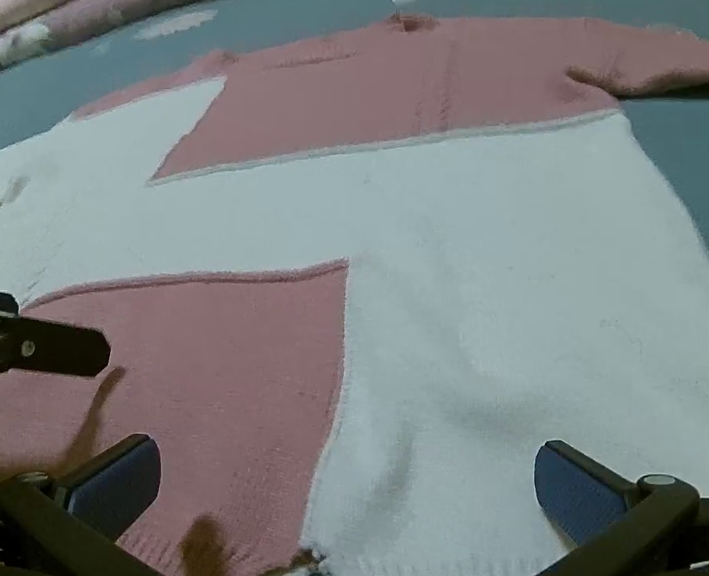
Find the sweater. Give the pixel, then the depth in centimetres.
(449, 257), 22 cm
From the camera, how far is the spot at pixel (239, 217)? Roughly is fine.
Roughly 28 cm.
